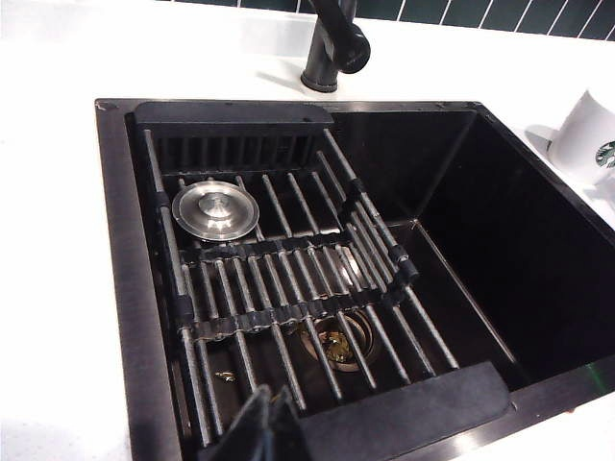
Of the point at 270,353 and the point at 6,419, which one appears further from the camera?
the point at 270,353

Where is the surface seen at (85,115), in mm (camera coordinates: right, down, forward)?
(-218, -110, 415)

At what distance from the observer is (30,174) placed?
34.9 cm

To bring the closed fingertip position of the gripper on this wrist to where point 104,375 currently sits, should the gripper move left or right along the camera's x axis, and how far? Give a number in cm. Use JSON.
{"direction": "left", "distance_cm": 11.4}

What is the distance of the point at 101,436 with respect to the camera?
0.767ft

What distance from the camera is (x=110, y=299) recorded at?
0.952 ft

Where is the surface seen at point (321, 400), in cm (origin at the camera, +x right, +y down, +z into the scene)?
(0.6, 19.0, 48.9)

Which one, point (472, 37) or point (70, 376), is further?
point (472, 37)

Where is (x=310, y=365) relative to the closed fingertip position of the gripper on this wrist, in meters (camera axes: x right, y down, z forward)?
(0.003, 0.121, 0.423)

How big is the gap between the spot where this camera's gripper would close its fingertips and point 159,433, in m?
0.175

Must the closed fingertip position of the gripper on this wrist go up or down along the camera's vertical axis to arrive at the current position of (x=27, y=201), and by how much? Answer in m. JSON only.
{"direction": "up", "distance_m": 0.061}

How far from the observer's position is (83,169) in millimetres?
366

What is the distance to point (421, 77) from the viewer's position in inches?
25.83

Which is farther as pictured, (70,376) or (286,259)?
(286,259)

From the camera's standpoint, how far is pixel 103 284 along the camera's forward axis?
0.970 feet

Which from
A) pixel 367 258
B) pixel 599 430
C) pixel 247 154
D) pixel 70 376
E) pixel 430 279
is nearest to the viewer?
pixel 70 376

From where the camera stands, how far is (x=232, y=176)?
0.501 m

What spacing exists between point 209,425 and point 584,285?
42.6cm

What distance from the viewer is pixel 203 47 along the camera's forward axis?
542 millimetres

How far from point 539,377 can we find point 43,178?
1.894 ft

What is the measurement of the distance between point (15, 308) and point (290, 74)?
1.360ft

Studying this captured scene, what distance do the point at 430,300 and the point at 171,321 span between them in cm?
41.1

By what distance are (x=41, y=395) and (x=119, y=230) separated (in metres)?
0.124

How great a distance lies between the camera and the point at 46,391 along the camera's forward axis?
0.797 feet

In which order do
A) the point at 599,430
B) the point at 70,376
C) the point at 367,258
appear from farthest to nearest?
the point at 367,258 > the point at 599,430 > the point at 70,376

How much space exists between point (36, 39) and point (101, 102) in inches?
5.08

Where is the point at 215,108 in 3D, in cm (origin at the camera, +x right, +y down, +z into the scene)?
(-10.6, -13.1, 46.2)
